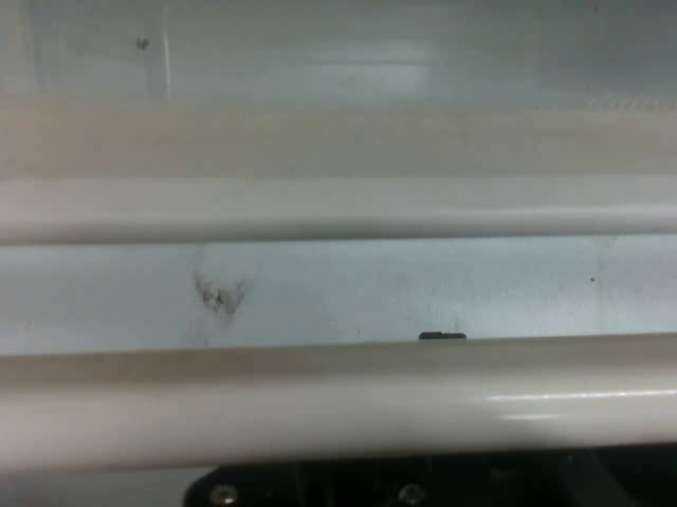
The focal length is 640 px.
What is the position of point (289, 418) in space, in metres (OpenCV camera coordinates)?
(-0.009, 0.030, 0.115)

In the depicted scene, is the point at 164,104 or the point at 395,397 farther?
the point at 164,104

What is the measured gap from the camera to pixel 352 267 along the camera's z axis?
26.8cm

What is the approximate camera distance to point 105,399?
12.3 centimetres

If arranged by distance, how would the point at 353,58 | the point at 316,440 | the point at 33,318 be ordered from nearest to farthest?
1. the point at 316,440
2. the point at 33,318
3. the point at 353,58

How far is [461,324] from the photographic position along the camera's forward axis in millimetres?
263

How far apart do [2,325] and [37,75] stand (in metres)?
0.12

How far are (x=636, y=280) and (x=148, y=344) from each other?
0.670 feet

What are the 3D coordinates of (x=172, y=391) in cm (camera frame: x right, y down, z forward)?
(-3.2, 2.7, 12.5)

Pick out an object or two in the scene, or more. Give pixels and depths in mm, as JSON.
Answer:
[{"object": "handle", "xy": [339, 396], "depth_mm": 116}]

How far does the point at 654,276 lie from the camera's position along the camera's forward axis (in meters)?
0.28

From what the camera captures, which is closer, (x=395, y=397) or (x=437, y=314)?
(x=395, y=397)

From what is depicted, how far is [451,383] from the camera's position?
11.9 cm

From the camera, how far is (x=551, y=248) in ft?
0.91

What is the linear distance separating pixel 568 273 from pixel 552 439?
0.558 ft

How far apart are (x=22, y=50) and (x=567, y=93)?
25.5 centimetres

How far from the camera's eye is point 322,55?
1.009 feet

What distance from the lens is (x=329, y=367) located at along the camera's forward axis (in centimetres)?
12.4
